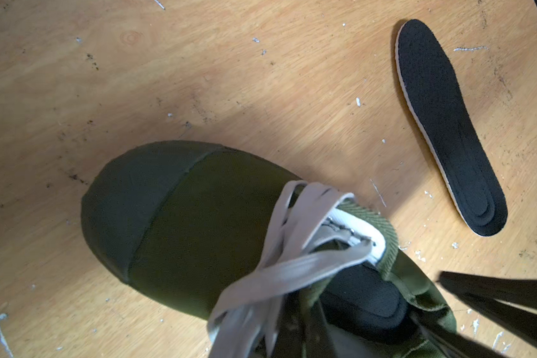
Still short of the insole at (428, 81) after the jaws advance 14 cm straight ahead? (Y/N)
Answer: Y
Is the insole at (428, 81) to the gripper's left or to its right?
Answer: right
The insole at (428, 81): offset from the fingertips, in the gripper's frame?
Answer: right by 14.6 cm / up by 6.7 cm / forward by 19.3 cm
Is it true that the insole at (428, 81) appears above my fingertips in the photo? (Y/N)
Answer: Y
